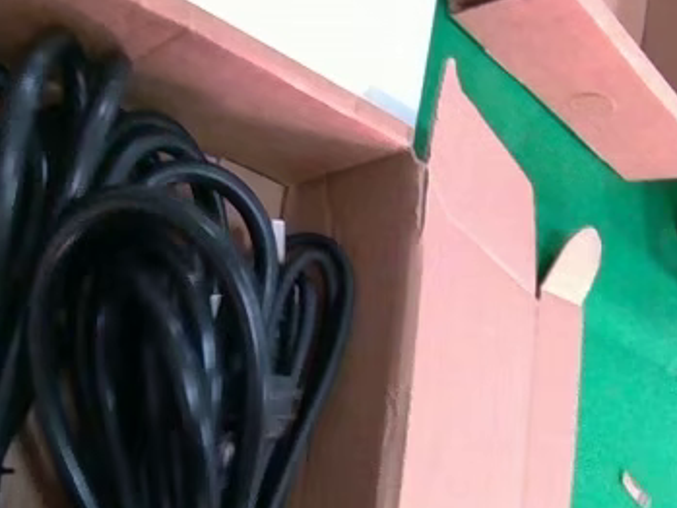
est. distance pixel (99,231) to pixel (569,10) (mm):
235
pixel (161,12) camera depth (mm):
162
line length pixel (161,12) to pixel (111,84) (mm):
19
shallower of pixel (499,303) and pixel (94,398):
pixel (94,398)
